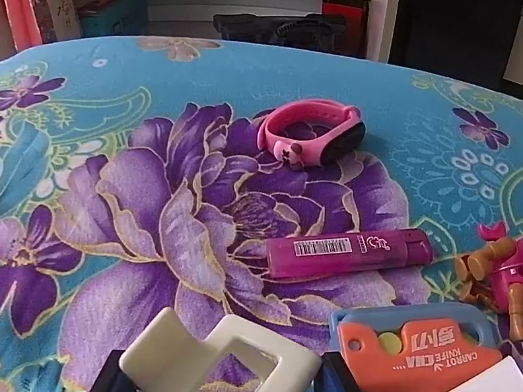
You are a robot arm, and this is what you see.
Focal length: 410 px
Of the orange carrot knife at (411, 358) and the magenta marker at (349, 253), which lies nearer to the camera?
the orange carrot knife
